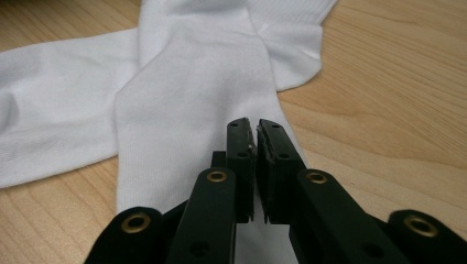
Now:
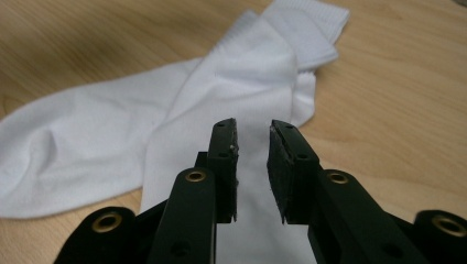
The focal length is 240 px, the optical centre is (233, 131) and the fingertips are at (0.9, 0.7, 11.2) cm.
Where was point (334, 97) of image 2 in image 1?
[338, 64]
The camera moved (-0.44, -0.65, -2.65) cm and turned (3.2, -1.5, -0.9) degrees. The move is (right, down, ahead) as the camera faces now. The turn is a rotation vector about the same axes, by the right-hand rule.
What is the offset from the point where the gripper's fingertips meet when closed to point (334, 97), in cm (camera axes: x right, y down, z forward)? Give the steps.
Same point in image 1: (338, 64)
Lens distortion: small
Without the rotation = (338, 64) rotated by (-3.2, 1.5, 0.9) degrees = (345, 79)
Shift in y = 79 − 97 = -18 px
Pixels from centre = 79 − 131 = -52 px
Depth = (focal length × move down − pixels from centre × move ahead) ÷ shift = (240 × (-0.65) − (-52) × (-2.65)) ÷ (-18) = (-156 − 137.8) ÷ (-18) = -293.8 ÷ (-18) = 16.3 cm
Right of the camera = (x − centre x) × depth ÷ focal length = (334 − 233) × 16.3 ÷ 240 = 6.9 cm
Down from the camera = (y − centre y) × depth ÷ focal length = (97 − 131) × 16.3 ÷ 240 = -2.3 cm
Offset = (right, down, depth) − fingertips = (6.9, -2.3, 16.3) − (0.9, 0.7, 11.2) = (6.0, -3.0, 5.1) cm
Would the fingertips close on that exact spot? no
